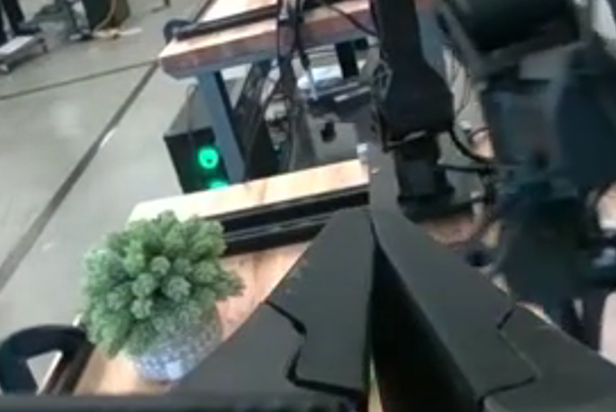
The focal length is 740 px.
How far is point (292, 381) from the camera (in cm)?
6.0
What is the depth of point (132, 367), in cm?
68.6
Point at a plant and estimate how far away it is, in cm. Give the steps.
Location: (157, 276)
Endpoints: (86, 312), (223, 246)
Size in pixels = sqrt((223 - 86)^2 + (312 - 246)^2) = 152 px
Actual size ≈ 12.7 cm
Distance = focal length * actual size / size in pixels = 740 * 12.7 / 152 = 61.8 cm
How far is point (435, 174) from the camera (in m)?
0.79
